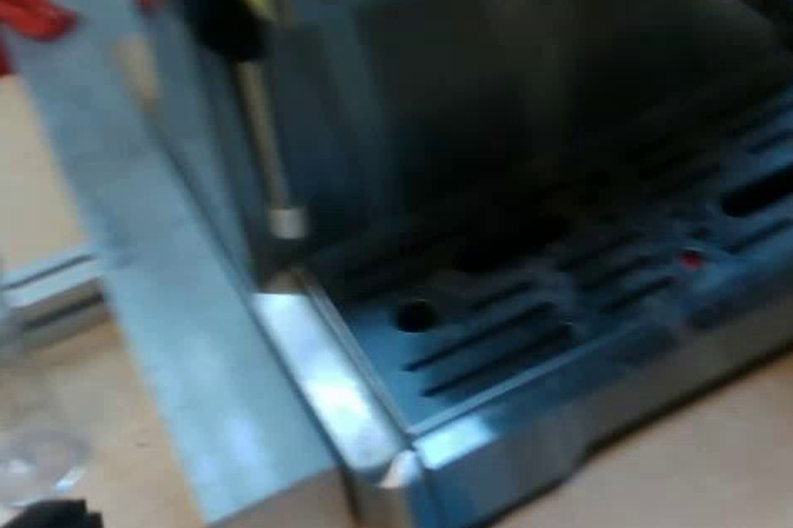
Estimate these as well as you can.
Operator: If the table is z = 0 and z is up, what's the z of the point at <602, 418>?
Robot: 35 mm
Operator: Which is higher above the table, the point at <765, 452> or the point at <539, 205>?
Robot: The point at <539, 205>
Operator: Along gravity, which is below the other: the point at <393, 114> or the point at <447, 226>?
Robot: The point at <447, 226>
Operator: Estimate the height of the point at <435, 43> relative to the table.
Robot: 134 mm
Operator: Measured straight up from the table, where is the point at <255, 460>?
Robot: 51 mm
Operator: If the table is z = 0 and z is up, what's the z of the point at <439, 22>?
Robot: 142 mm
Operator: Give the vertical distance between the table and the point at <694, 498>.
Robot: 0 mm
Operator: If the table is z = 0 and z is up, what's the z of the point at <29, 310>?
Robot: 24 mm
